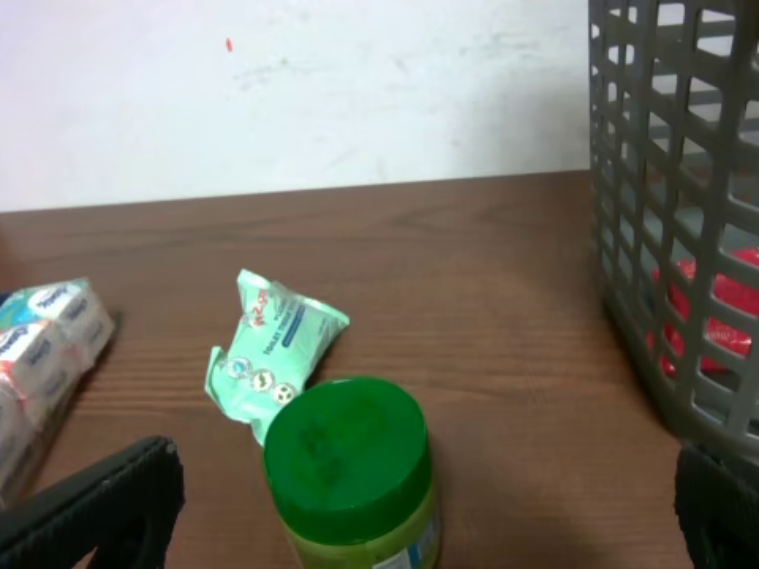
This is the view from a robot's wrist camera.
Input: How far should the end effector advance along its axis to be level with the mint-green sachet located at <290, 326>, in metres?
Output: 0.220 metres
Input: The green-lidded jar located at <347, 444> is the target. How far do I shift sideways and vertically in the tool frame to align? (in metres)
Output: 0.030 metres left, 0.074 metres down
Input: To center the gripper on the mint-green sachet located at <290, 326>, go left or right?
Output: Left
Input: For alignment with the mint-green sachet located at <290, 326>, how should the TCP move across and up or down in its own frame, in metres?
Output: 0.088 metres left, 0.100 metres down
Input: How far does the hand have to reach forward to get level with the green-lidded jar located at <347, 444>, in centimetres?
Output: 8.4 centimetres
